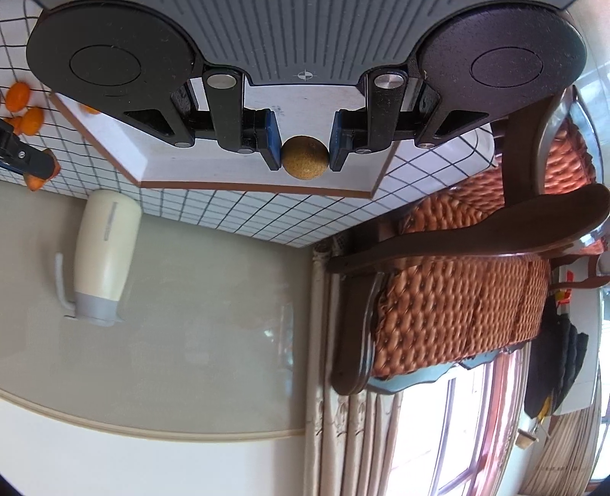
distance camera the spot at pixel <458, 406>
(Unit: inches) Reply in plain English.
About 49.8 inches.

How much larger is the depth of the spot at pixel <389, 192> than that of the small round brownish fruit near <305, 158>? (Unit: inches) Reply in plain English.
My estimate is 11.9 inches.

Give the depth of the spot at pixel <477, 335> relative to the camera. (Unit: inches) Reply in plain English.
35.9 inches.

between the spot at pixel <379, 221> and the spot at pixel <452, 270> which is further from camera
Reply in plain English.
The more distant is the spot at pixel <452, 270>.

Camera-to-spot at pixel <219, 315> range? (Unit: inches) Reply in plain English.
The depth is 27.0 inches.

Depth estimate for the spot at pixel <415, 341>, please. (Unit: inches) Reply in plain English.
Looks like 28.7 inches.

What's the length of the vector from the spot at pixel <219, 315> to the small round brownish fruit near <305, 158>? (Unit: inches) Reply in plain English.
Somewhere around 25.5 inches.

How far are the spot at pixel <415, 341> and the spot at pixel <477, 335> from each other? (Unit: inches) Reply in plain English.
It comes to 16.3 inches.

